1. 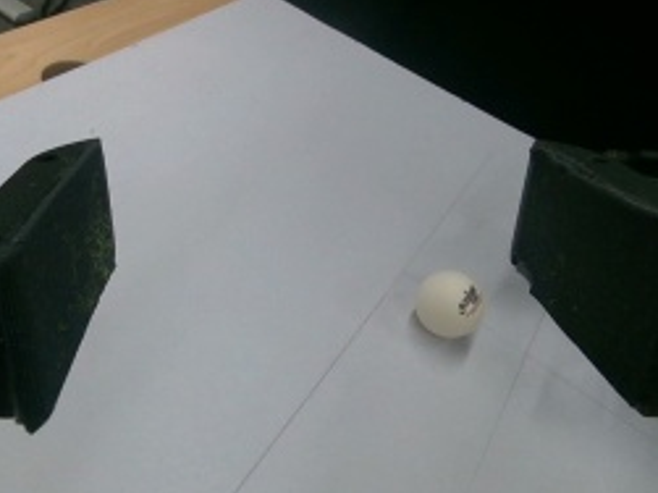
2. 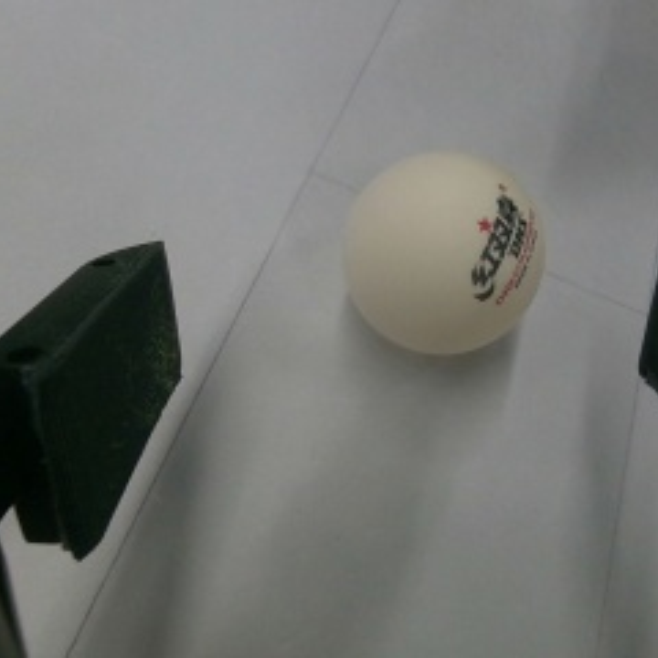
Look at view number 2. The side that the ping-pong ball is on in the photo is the right.
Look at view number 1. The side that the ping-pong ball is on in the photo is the right.
